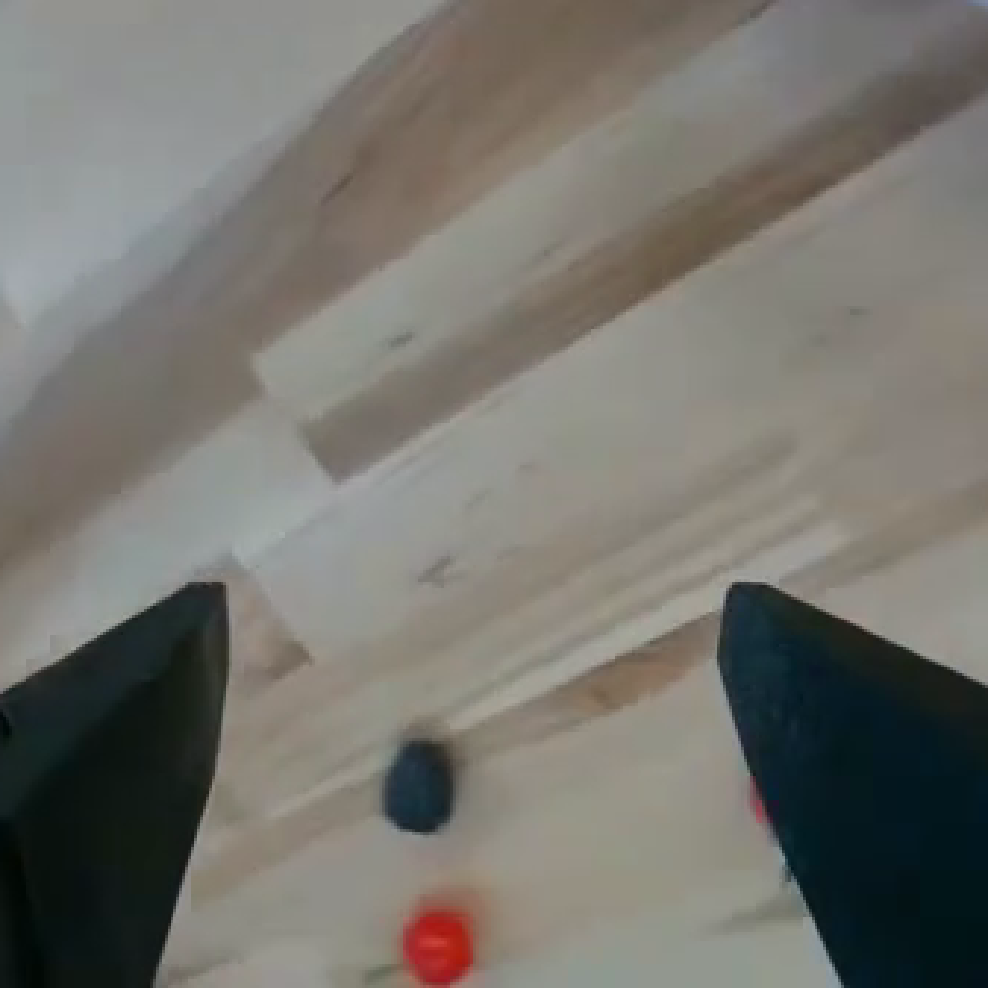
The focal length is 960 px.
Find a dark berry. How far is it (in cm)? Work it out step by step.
Location: (419, 786)
Opposite edges: (419, 736), (419, 833)
Span in the image = 833 − 736 = 97 px
Physical span ≈ 3.3 cm
Distance = focal length × physical span ÷ span in the image = 960 × 3.3 ÷ 97 = 32.7 cm
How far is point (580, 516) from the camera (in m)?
0.292
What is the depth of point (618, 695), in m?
0.315
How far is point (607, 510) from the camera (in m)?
0.290
